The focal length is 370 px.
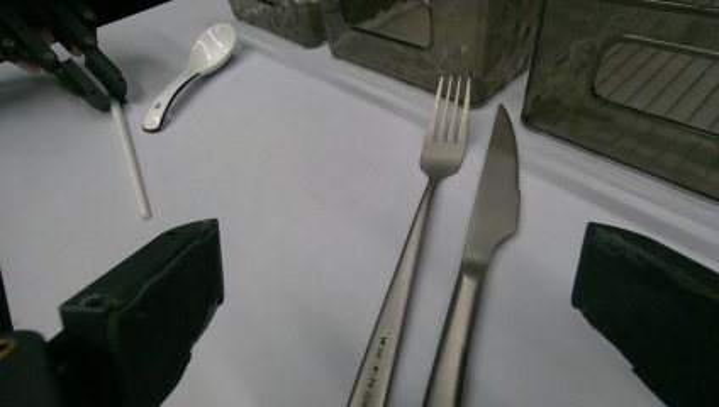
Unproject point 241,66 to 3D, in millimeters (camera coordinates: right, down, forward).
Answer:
(-105, -122, 330)

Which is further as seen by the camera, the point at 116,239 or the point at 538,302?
the point at 116,239

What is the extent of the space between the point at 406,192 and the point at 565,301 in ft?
0.290

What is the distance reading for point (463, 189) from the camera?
0.628ft

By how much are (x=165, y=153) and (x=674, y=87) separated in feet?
1.070

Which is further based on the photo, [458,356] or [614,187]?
[614,187]

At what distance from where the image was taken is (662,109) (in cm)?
20.6

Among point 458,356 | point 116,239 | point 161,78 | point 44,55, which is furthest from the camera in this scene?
point 161,78

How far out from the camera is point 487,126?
221 millimetres

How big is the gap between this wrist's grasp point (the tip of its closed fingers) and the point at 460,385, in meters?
0.066

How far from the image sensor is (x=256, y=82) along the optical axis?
306mm

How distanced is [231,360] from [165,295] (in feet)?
0.317

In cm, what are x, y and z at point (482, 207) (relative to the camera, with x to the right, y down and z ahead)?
(6.0, 0.2, 17.8)

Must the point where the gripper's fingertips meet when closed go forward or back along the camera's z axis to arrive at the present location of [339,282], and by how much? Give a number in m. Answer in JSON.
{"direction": "forward", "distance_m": 0.053}

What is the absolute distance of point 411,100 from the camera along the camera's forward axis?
25.1 centimetres

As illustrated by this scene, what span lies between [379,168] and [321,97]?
0.094 metres

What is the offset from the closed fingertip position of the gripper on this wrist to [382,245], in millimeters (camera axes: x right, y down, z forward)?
(2, 13, 63)

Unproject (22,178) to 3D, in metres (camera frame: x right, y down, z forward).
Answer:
(-0.243, -0.018, 0.265)

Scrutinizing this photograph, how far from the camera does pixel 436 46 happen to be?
8.90 inches

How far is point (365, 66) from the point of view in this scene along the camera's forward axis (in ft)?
0.957

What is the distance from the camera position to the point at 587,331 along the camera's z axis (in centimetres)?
13.5

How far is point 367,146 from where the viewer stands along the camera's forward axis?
226 millimetres

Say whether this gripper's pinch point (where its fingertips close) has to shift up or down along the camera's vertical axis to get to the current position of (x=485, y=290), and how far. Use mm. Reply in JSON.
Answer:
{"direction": "down", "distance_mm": 30}

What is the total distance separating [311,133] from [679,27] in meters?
0.188

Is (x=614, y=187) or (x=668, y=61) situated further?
(x=668, y=61)

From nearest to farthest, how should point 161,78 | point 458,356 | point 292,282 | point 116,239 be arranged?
point 458,356 < point 292,282 < point 116,239 < point 161,78

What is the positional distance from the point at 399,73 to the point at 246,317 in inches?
7.59
